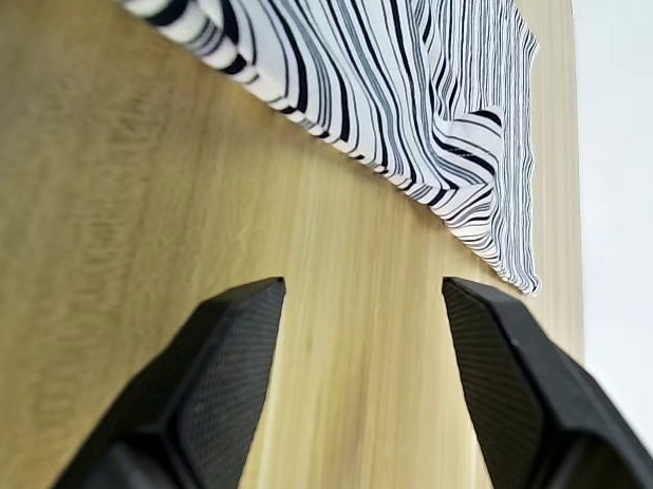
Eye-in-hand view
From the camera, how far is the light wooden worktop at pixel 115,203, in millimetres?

100

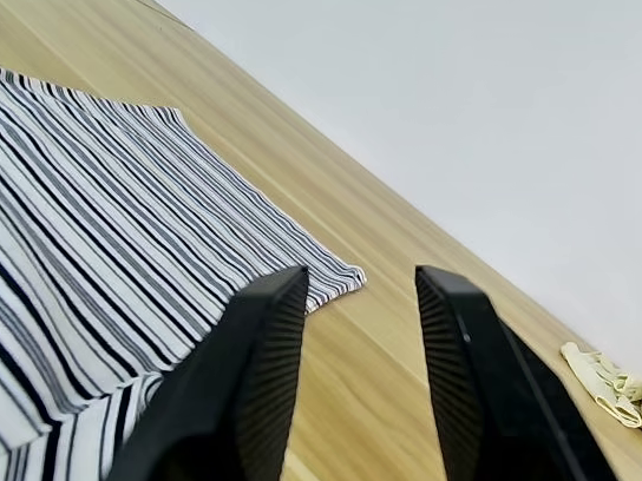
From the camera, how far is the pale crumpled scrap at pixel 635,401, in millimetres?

507

